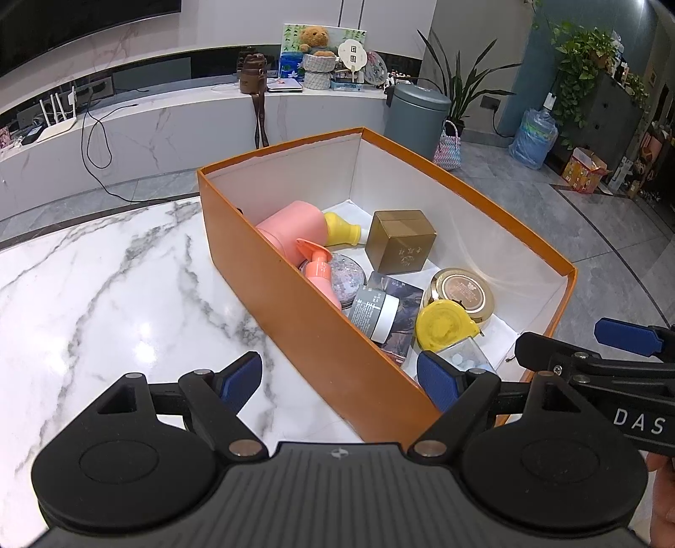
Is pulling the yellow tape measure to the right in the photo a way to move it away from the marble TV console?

yes

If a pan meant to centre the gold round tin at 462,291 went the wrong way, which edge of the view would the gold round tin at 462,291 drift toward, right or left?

right

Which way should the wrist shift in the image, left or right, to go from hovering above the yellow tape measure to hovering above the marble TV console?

left

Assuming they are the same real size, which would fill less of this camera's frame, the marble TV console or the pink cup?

the marble TV console

